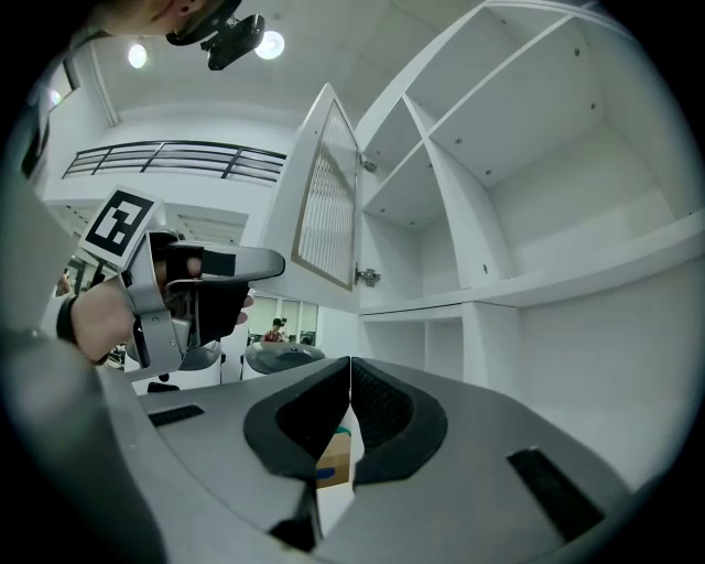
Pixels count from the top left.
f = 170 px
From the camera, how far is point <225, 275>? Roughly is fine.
Roughly 0.12m.
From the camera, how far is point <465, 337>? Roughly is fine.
Roughly 0.16m.
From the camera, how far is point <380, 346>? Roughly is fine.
Roughly 0.39m.
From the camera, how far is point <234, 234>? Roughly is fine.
Roughly 2.33m.
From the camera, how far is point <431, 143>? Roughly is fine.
Roughly 0.25m.
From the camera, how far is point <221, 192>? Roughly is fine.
Roughly 1.50m.
